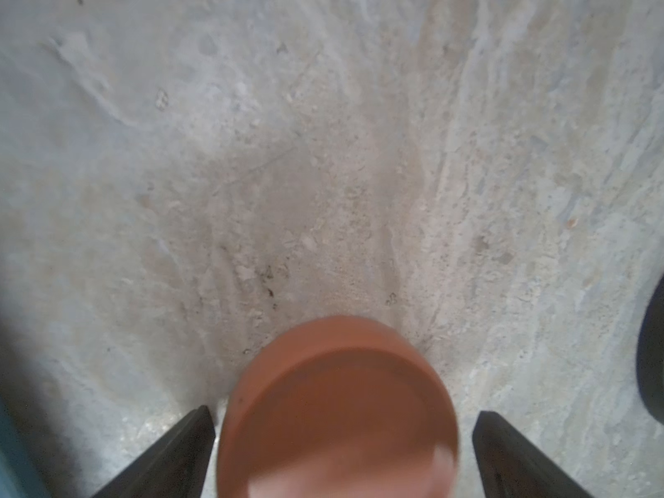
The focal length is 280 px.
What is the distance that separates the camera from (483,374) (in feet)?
0.40

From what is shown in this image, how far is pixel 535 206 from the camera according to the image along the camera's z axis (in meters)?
0.11

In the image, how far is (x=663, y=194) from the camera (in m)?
0.12

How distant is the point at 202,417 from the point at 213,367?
0.052ft

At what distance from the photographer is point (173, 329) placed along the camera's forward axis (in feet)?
0.31

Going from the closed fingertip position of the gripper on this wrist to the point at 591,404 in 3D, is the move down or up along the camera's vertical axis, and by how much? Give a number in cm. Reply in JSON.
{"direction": "down", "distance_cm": 1.9}

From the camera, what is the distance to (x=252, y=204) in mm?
95

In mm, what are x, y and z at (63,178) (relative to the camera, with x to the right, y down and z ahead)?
(-78, -19, 86)

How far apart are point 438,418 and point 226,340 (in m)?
0.07

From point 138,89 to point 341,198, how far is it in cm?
6.7

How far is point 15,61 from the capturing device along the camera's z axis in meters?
0.08

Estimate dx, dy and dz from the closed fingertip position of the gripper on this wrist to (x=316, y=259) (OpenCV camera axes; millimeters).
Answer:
(-10, -52, 9)

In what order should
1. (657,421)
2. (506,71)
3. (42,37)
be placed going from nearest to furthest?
(42,37) < (506,71) < (657,421)

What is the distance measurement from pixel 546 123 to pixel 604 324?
95 mm

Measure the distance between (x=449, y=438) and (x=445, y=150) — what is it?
9.3 cm

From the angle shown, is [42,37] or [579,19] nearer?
[42,37]

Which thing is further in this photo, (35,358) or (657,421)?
(657,421)

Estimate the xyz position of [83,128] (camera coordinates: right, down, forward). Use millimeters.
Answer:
(-71, -32, 85)

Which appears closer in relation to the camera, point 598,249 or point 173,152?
point 173,152

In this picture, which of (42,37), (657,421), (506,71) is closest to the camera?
(42,37)

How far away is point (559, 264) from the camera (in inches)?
4.73

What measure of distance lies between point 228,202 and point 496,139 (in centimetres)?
10.1

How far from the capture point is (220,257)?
0.314 ft

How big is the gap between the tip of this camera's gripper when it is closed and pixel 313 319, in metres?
0.03

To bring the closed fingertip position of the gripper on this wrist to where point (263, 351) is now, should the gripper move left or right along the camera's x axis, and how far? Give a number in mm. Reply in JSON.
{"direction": "left", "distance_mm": 28}

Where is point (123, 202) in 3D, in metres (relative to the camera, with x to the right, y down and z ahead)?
(-0.064, -0.013, 0.089)

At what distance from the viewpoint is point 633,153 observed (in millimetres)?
119
